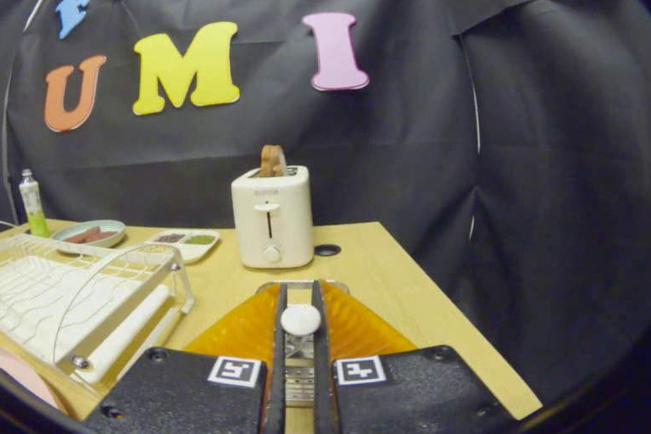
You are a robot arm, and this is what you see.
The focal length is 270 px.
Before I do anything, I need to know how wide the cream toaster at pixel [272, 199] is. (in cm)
11.9 centimeters.
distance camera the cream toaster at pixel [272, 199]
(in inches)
15.6 inches.
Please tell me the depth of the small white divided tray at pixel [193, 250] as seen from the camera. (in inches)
19.4 inches.
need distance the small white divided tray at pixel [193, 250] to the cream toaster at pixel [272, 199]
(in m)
0.235 meters.
